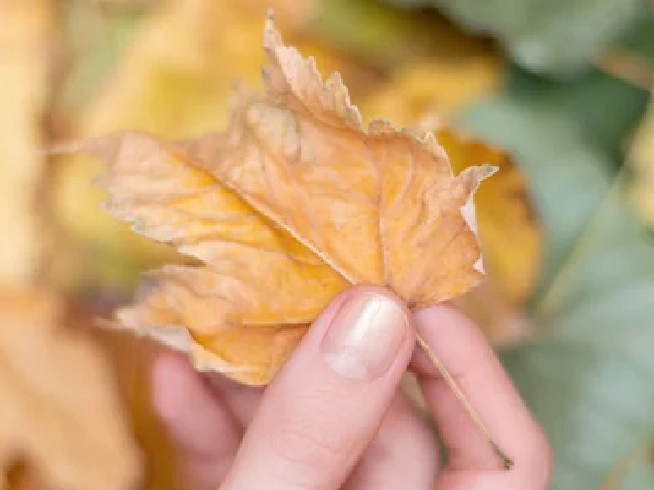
> The point at <636, 470> and the dry yellow maple leaf at <289, 220>: which of them is farther from the lens?
the point at <636, 470>
> Is the point at <267, 294> or is the point at <653, 240> the farther one from the camera?
the point at <653, 240>
> From where this photo was taken, how far away is the point at <114, 386>?
~29.7 cm
> How far are the dry yellow maple leaf at <289, 220> and the point at <114, 386> from each other?
~11.2 cm
